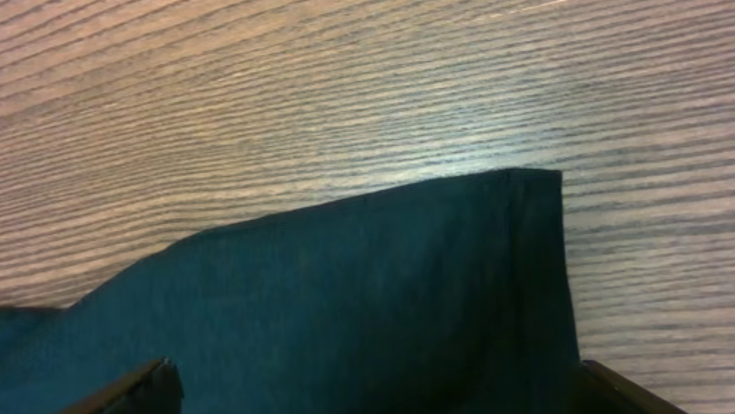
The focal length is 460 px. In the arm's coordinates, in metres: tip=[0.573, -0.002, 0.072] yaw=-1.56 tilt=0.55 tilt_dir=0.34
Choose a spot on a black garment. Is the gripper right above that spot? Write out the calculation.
Black garment: pixel (357, 318)
Where the gripper would land: (409, 334)
Error right in the image ≈ -0.019 m
Error up in the image ≈ 0.005 m
Image right, in the arm's axes = (cos(yaw), sin(yaw)) = (cos(-1.56), sin(-1.56)) = (0.011, -1.000)
Image up, in the arm's axes = (-sin(yaw), cos(yaw)) = (1.000, 0.011)
Move = error right * image right + error up * image up = -0.019 * (0.011, -1.000) + 0.005 * (1.000, 0.011) = (0.005, 0.019) m
Goal = tip + move = (0.573, -0.002) + (0.005, 0.019) = (0.578, 0.017) m
Length of the move = sqrt(0.005^2 + 0.019^2) = 0.01965 m
Lined up (within 0.02 m)? 0.01965 < 0.02, so yes
